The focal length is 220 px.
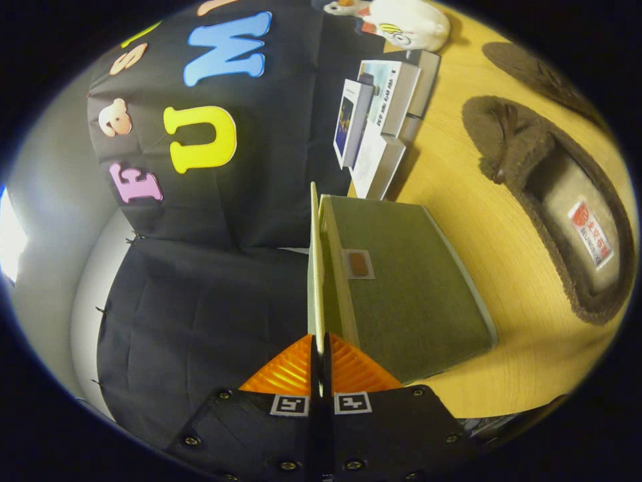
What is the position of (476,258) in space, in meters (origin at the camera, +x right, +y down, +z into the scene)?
(0.192, 0.022, 0.221)

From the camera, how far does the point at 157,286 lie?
840 mm

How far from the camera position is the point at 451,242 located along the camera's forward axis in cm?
27.2

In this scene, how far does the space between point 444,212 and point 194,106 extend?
86.4cm

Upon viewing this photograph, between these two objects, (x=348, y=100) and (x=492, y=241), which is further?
(x=348, y=100)

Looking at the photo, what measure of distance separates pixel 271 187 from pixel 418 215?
2.280 feet

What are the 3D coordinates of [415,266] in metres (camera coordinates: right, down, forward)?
(0.103, 0.031, 0.221)

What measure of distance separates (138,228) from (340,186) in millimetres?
1221

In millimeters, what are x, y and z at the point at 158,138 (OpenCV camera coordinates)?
(-667, -497, 619)

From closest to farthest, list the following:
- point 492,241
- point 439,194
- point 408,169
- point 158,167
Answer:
point 492,241, point 439,194, point 408,169, point 158,167

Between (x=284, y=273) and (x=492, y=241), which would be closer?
(x=492, y=241)

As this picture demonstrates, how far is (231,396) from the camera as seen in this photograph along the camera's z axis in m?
0.059

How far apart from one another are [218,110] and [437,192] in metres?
0.754

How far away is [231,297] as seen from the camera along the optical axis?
887 mm

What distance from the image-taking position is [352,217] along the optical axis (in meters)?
0.270

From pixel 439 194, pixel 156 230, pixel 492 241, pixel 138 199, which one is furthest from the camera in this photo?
pixel 156 230

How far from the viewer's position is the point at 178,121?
1.911ft

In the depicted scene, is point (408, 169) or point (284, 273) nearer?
point (408, 169)

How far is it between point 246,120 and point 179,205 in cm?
58.4

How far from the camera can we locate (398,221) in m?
0.278

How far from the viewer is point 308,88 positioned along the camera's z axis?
21.60 inches

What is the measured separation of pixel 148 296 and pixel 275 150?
0.960 m

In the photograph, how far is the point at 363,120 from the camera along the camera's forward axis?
38.4cm
